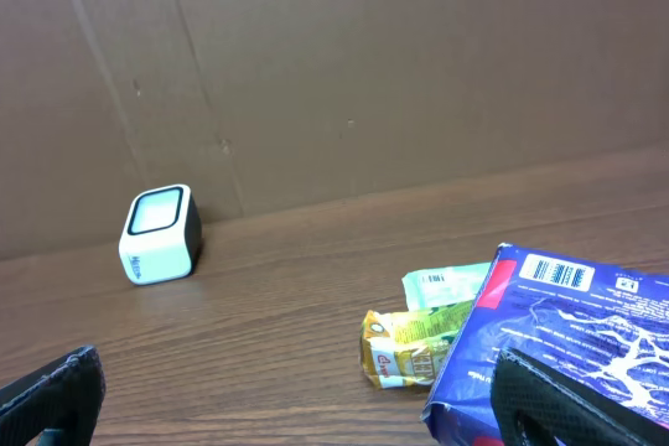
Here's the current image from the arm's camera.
Operator: Tell me the gap between the fingertips and the white barcode located at [548, 270]. I need it in centimeters. Leave out the unit.
Robot: 18.8
